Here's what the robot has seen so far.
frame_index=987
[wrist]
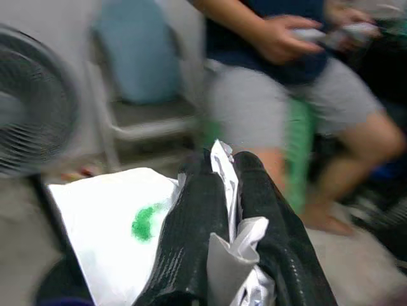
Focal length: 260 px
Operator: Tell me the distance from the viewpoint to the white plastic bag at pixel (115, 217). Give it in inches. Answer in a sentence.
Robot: From where the picture was taken, the white plastic bag at pixel (115, 217) is about 3.4 inches away.
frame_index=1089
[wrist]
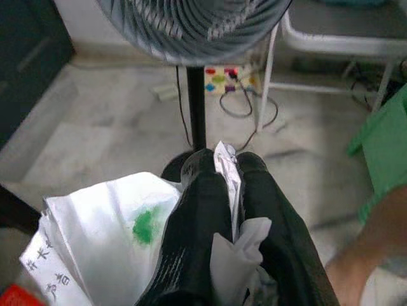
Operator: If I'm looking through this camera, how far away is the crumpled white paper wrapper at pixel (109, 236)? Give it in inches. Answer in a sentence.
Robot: From the lens, the crumpled white paper wrapper at pixel (109, 236) is about 3.3 inches away.
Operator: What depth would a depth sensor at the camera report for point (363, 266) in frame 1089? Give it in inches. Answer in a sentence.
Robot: The camera sees point (363, 266) in frame 1089 at a depth of 24.2 inches.
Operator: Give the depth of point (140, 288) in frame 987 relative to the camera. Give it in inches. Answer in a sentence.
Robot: The distance between the lens and point (140, 288) in frame 987 is 2.8 inches.
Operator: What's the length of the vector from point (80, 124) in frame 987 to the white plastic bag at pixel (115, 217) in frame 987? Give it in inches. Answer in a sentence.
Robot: The actual distance between point (80, 124) in frame 987 and the white plastic bag at pixel (115, 217) in frame 987 is close to 19.5 inches.
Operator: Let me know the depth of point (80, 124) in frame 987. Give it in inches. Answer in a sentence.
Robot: The estimated depth of point (80, 124) in frame 987 from the camera is 20.6 inches.
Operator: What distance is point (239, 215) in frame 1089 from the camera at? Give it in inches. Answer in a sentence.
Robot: As far as I can tell, point (239, 215) in frame 1089 is 2.8 inches from the camera.
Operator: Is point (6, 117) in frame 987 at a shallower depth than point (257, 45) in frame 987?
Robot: Yes.
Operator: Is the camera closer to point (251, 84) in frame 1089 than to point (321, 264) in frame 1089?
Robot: No.
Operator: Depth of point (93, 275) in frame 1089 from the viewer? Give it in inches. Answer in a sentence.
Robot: From where the picture was taken, point (93, 275) in frame 1089 is about 3.0 inches away.
